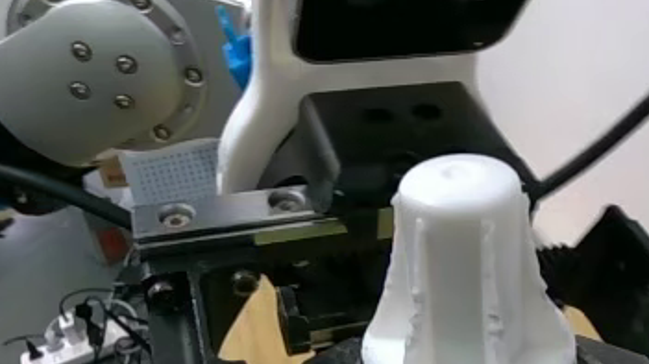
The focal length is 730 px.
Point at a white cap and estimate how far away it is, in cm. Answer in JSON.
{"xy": [466, 350], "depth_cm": 8.2}
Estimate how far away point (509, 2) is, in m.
0.124
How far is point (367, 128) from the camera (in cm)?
13.8
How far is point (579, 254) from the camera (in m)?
0.149
